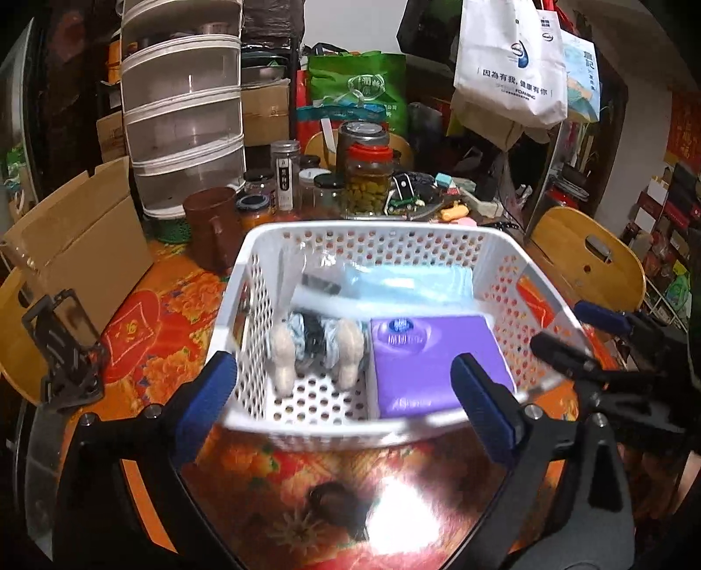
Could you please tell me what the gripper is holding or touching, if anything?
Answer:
The gripper's jaws are open and don't appear to be holding anything.
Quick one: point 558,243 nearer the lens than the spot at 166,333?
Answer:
Nope
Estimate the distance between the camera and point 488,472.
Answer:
The camera is 7.4 in from point 488,472.
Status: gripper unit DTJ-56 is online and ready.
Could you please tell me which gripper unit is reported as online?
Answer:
The unit reported as online is DTJ-56.
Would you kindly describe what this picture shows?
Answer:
A cluttered room with a table in a red and orange floral covering, where a white perforated plastic container holds a purple pack and other items, with jars, a cardboard box and stacked drawers behind it.
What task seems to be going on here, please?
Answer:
Picking or placing household items.
